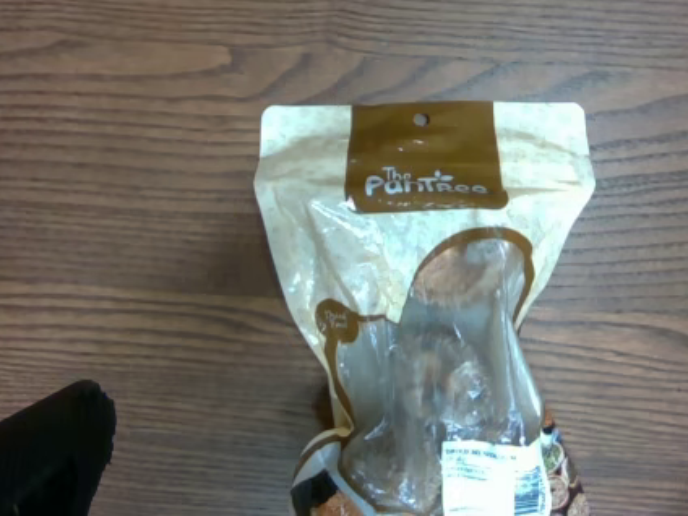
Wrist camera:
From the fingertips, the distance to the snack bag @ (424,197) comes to 14.1 cm.
